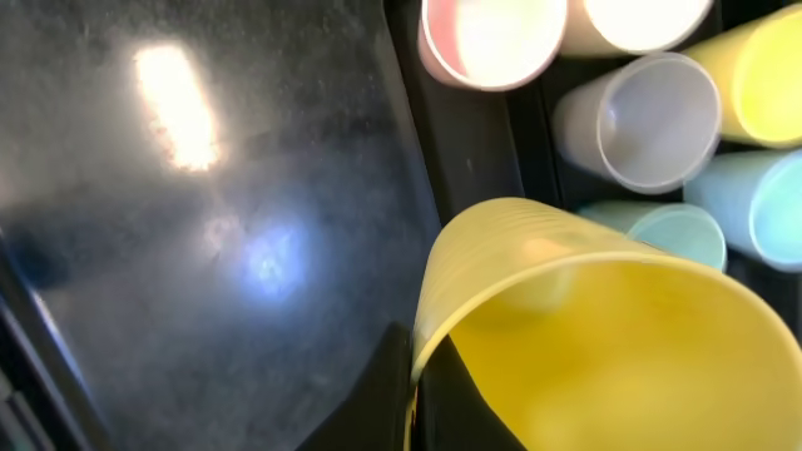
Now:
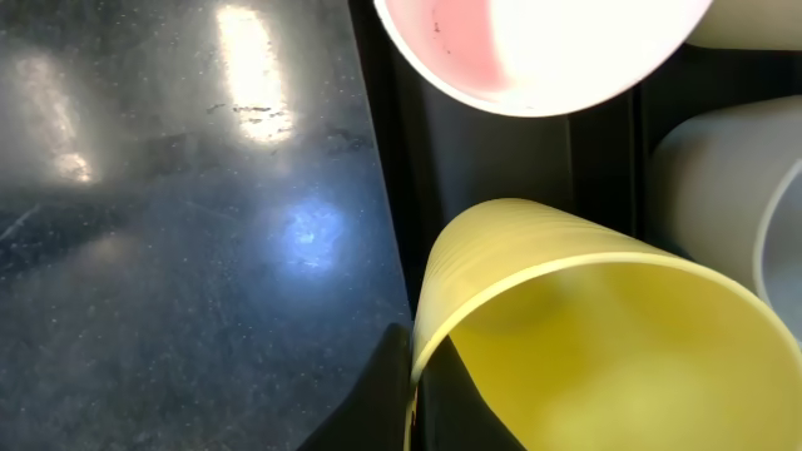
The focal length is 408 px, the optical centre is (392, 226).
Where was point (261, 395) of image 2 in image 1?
[323, 313]
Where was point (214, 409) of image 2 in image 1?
[289, 329]
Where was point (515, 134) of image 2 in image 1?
[471, 117]
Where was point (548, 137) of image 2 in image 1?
[489, 117]
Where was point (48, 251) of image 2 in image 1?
[164, 226]
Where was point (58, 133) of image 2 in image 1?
[176, 141]
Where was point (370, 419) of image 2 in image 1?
on the gripper
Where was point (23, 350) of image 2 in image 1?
[141, 306]
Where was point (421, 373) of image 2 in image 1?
on the gripper
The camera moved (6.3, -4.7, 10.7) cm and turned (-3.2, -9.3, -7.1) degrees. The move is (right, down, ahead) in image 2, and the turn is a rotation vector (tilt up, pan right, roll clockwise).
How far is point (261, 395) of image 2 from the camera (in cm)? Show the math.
In image 1: (323, 313)
Lens distortion: small
With the camera's turn undone = (323, 313) rotated by (3.2, 9.3, 7.1) degrees = (382, 283)
Parallax in x = 382 − 261 = 121 px
Pixels from centre = 382 − 392 = -10 px
Depth = (focal length × move right − pixels from centre × move ahead) / parallax = (408 × 6.3 − (-10) × 10.7) / 121 = (2570.4 − (-107)) / 121 = 2677.4 / 121 = 22.1 cm
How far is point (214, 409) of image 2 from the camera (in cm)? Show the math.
In image 1: (289, 329)
Lens distortion: small
With the camera's turn undone = (289, 329) rotated by (3.2, 9.3, 7.1) degrees = (348, 294)
Parallax in x = 348 − 214 = 134 px
Pixels from centre = 348 − 392 = -44 px
Depth = (focal length × move right − pixels from centre × move ahead) / parallax = (408 × 6.3 − (-44) × 10.7) / 134 = (2570.4 − (-470.8)) / 134 = 3041.2 / 134 = 22.7 cm
